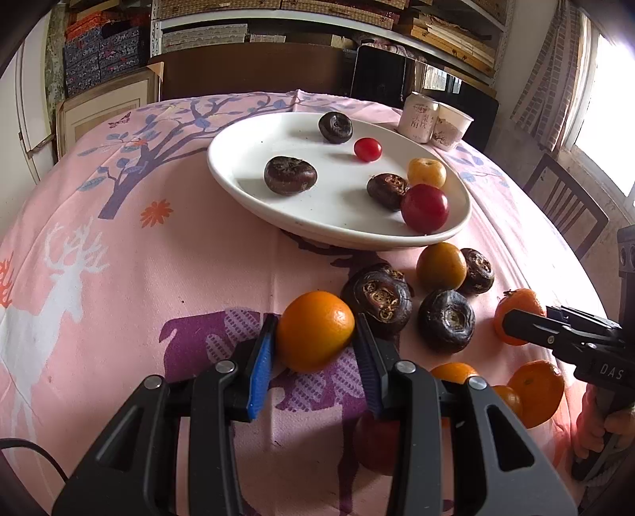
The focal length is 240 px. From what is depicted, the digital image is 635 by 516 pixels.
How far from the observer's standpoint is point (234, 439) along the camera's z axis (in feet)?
0.291

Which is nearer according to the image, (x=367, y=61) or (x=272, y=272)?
(x=272, y=272)

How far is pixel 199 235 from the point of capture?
0.540ft

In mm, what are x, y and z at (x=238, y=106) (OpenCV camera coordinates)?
(-141, -288, 372)

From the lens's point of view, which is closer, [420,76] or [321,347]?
[321,347]

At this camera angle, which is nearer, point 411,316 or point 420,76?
point 411,316

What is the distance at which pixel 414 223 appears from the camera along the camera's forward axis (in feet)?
0.567

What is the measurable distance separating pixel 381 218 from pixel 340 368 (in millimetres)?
125

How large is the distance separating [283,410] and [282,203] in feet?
0.470

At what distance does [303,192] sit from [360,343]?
14.1cm

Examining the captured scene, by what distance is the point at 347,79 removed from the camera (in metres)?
0.900

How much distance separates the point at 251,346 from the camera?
95 millimetres

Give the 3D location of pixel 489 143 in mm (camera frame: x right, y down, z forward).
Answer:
(1159, -781, 1165)

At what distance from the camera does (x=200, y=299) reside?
0.439 feet

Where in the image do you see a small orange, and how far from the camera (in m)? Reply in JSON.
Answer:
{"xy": [453, 371], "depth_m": 0.097}

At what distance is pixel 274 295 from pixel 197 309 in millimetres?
48

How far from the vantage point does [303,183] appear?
18.4cm

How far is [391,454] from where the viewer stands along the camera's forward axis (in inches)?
2.71

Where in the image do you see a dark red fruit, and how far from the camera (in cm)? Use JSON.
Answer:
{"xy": [375, 445], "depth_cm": 7.3}
